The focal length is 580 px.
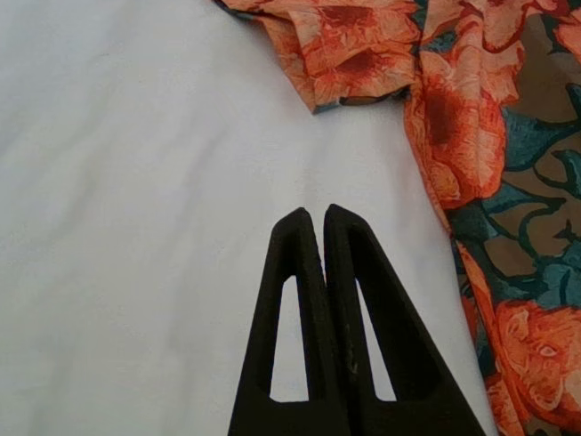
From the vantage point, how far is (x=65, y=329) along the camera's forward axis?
0.995 ft

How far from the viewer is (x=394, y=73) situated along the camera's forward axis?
0.37 metres

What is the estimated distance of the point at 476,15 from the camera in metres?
0.38

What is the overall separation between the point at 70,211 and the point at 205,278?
0.10m

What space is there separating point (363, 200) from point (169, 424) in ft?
0.53

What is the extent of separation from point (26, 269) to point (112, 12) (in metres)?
0.21

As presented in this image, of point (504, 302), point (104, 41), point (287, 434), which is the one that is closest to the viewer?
point (287, 434)

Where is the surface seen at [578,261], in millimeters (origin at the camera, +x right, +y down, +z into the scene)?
(152, 23, 308)

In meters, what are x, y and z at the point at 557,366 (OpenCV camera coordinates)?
(0.130, 0.073, 0.283)

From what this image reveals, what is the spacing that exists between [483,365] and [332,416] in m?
0.23

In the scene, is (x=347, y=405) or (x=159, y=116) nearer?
(x=347, y=405)

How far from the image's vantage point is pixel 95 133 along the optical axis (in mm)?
369

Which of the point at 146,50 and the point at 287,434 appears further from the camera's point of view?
the point at 146,50

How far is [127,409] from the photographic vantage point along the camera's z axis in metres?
0.28

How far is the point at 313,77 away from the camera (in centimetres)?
37.0

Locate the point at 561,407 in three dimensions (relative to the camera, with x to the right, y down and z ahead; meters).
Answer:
(0.130, 0.091, 0.275)

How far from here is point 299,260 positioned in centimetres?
11.9

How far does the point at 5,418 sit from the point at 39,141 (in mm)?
174

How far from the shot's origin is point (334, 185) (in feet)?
1.12

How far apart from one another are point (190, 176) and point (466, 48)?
188 millimetres

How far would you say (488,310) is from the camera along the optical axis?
294 millimetres

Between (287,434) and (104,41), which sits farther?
(104,41)

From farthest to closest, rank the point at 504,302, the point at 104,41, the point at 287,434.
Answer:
the point at 104,41, the point at 504,302, the point at 287,434
